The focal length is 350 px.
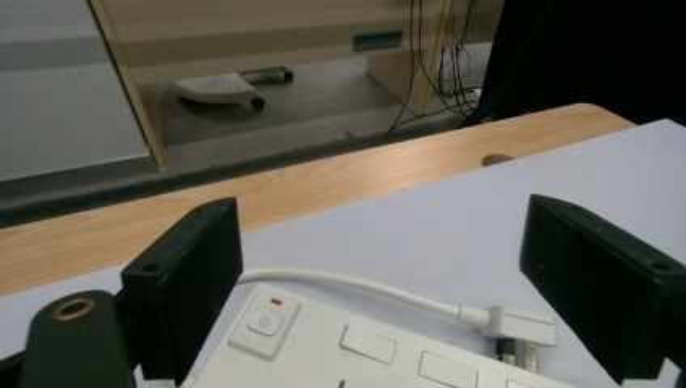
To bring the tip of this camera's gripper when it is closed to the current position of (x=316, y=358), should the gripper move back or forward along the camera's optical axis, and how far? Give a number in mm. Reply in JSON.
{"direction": "forward", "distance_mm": 73}

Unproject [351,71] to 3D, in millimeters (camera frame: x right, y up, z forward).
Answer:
(51, 748, 2142)

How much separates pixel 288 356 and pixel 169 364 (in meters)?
0.132

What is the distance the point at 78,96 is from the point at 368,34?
1022 mm

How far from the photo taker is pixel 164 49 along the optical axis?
3.762ft

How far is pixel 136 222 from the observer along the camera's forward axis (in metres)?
0.318

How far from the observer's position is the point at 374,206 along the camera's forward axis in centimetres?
31.1

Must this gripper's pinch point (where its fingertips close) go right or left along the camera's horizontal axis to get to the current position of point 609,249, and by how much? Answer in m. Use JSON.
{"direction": "right", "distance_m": 0.044}

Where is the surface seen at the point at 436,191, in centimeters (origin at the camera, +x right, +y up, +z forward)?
(8.6, 0.3, 32.8)

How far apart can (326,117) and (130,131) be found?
0.844 m

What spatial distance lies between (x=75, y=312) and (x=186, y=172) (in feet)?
4.771

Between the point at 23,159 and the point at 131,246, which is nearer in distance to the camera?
the point at 131,246

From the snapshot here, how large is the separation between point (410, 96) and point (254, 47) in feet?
2.604

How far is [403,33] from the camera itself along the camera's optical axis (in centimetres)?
140.8

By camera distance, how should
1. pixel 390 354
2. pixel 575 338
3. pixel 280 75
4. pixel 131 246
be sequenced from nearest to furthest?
1. pixel 390 354
2. pixel 575 338
3. pixel 131 246
4. pixel 280 75

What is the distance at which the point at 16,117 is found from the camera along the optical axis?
1.091 metres

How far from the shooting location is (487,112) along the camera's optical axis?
1.452 metres

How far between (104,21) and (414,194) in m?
1.162

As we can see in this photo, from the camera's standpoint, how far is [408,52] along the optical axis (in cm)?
162.5

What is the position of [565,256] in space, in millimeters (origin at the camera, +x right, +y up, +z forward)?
(53, -15, 83)

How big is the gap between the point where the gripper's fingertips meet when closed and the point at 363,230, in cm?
17.7

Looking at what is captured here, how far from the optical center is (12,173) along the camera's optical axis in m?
1.192

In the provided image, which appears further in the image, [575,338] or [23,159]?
[23,159]

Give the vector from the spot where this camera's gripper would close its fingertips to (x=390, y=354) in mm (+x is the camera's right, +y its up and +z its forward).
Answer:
(16, -79, 74)

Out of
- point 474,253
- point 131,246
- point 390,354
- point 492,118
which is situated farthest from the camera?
point 492,118

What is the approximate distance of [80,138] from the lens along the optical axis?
3.930 ft

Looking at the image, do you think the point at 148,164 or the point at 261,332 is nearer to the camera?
the point at 261,332
